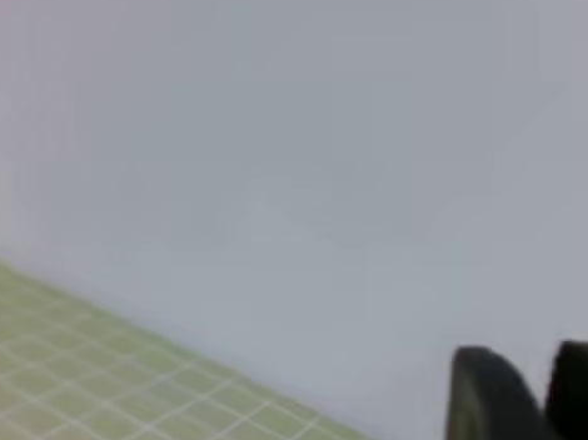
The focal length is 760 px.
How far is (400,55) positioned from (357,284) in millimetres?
201

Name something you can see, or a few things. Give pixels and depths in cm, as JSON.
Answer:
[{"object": "pale wall", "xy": [227, 109], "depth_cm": 71.7}]

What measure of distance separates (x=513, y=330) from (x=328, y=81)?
25.7 centimetres

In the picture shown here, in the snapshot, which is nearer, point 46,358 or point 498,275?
point 498,275

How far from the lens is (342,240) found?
0.686 meters

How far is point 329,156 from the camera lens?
0.677 meters

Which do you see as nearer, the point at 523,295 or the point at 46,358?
the point at 523,295

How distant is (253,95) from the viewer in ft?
2.300

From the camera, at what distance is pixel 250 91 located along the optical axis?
70.2 centimetres

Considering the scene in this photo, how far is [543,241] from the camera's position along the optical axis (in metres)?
0.606

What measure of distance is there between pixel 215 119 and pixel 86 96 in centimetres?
16.5

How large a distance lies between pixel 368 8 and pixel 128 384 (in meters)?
0.391

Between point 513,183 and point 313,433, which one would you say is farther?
point 313,433

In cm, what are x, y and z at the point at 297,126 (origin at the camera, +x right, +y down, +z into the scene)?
(0.3, -8.3, 68.6)

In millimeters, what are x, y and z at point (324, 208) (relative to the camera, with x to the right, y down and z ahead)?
(28, -11, 689)

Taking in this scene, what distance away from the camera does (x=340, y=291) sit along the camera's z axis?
69.6cm

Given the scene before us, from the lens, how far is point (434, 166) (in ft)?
2.083

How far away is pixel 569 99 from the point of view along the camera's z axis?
1.893 feet
